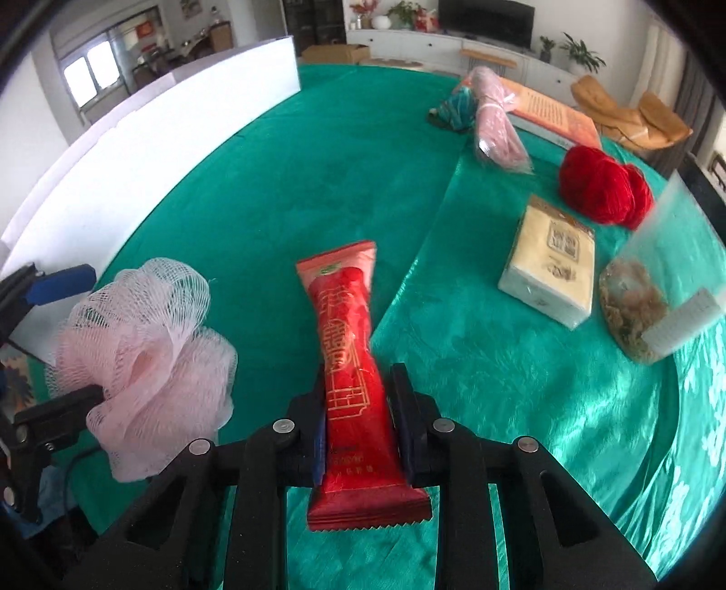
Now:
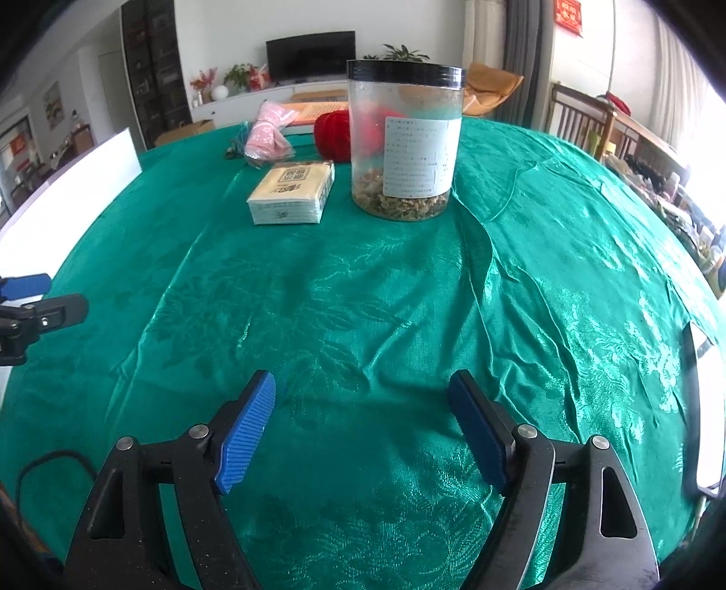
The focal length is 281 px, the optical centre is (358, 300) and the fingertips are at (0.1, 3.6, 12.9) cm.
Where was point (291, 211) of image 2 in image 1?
[555, 306]
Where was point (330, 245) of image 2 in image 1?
[578, 378]
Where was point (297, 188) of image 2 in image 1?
[573, 278]
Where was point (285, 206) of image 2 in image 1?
[554, 300]
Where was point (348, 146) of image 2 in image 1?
[606, 212]
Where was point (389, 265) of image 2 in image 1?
[612, 430]
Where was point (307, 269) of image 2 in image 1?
[554, 411]
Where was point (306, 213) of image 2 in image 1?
[570, 319]
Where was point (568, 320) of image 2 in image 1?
out of view
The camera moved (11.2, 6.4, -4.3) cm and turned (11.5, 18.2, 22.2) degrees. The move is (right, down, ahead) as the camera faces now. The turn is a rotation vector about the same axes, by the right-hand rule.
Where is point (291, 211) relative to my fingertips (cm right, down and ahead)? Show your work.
In image 1: (555, 306)
Lens distortion: too large to triangulate
Depth by eye ≈ 19.6 cm
Right of the camera ≈ -5.0 cm
Down from the camera ≈ -6.6 cm
Offset = (right, down, depth) − fingertips = (-5.0, -6.6, 19.6) − (0.1, 3.6, 12.9) = (-5.1, -10.2, 6.7) cm
Would closing now pinch that exact spot? no
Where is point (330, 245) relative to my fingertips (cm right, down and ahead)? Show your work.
In image 1: (578, 378)
Lens distortion: too large to triangulate
Depth by eye ≈ 18.7 cm
Right of the camera = (x − centre x) × depth / focal length = (330 − 358) × 18.7 / 281 = -1.9 cm
Down from the camera = (y − centre y) × depth / focal length = (245 − 300) × 18.7 / 281 = -3.7 cm
Offset = (right, down, depth) − fingertips = (-1.9, -3.7, 18.7) − (0.1, 3.6, 12.9) = (-2.0, -7.3, 5.8) cm
Would closing now pinch that exact spot? no
